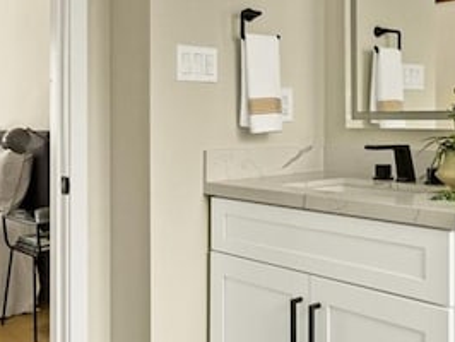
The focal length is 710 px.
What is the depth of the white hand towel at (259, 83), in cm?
231.6
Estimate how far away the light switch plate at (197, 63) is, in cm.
223.0
